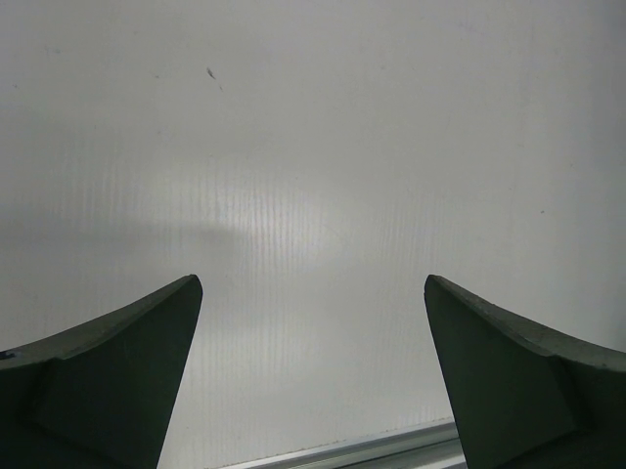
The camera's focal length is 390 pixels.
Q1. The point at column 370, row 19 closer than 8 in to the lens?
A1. No.

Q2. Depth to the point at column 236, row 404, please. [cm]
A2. 27 cm.

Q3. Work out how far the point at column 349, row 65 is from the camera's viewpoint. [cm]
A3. 29 cm.

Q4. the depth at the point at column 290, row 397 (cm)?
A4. 29 cm.

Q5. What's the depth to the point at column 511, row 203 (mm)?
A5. 369 mm.

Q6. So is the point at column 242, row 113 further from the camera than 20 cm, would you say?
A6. Yes.

